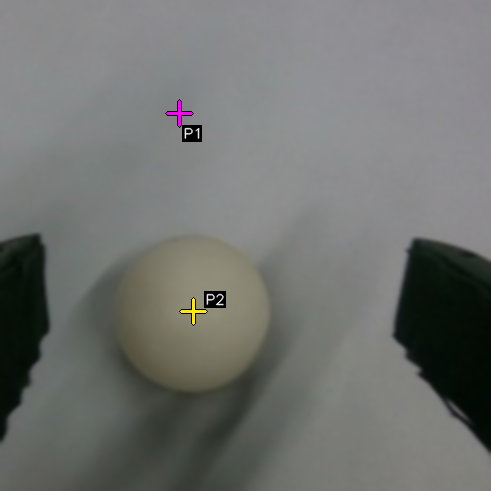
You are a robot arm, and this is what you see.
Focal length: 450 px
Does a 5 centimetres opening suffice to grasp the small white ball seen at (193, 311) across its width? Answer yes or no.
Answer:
yes
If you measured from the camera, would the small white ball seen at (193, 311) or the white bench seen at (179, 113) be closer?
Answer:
small white ball
